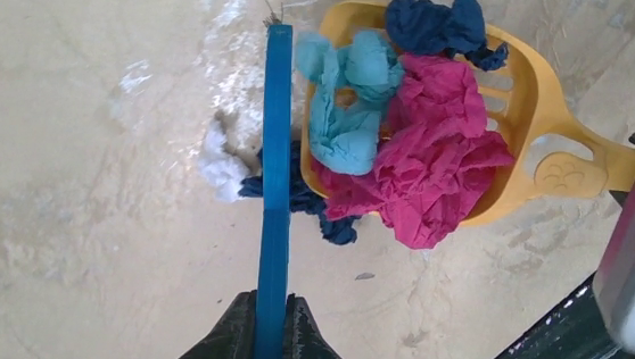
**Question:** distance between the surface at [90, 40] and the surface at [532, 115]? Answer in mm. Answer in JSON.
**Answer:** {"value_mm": 244}

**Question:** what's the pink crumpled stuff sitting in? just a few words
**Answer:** a yellow slotted scoop

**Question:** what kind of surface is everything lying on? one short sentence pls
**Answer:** it's a pale beige, mottled surface with some shiny patches.

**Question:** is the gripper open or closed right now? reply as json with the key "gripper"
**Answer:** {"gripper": "closed"}

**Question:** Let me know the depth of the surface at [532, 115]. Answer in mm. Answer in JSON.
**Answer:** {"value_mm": 222}

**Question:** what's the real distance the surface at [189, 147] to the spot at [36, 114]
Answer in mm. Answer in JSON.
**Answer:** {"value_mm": 99}

